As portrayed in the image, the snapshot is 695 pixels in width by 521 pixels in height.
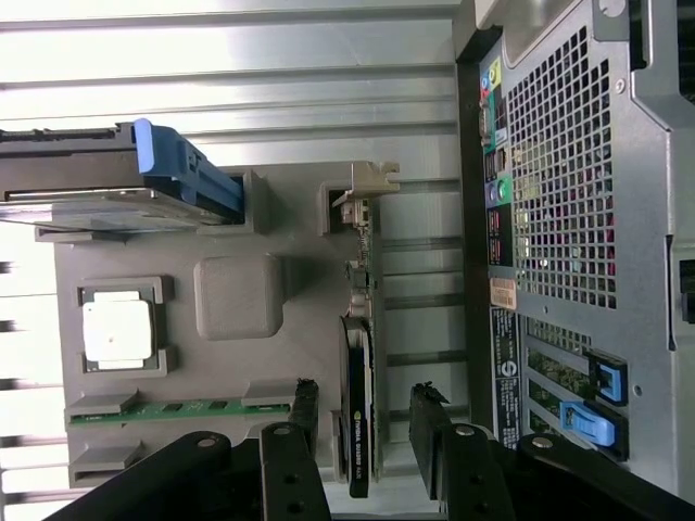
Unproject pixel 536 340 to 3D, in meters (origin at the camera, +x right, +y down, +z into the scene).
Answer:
(0.109, 0.043, 0.245)

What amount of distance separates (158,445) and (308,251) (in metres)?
0.166

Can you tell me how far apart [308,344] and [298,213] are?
0.089 meters

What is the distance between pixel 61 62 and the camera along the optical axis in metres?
0.288

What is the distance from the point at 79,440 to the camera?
0.932ft

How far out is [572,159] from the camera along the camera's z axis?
0.585 feet

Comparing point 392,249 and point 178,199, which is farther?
point 392,249

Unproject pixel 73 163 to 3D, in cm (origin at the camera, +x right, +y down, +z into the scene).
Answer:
(-8.7, -3.3, 13.5)

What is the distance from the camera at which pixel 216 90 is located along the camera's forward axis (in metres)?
0.290

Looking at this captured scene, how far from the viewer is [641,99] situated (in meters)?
0.140

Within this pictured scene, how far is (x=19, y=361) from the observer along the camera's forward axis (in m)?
0.292

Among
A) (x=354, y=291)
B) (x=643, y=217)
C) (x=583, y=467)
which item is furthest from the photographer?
(x=354, y=291)

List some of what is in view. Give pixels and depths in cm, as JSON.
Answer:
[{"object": "grey holder", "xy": [234, 357], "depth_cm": 28.7}]

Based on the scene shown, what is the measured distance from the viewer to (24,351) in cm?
29.2

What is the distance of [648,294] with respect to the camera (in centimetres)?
13.8

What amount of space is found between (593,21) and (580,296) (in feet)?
0.338

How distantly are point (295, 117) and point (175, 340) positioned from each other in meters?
0.171

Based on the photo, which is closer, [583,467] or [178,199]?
[583,467]
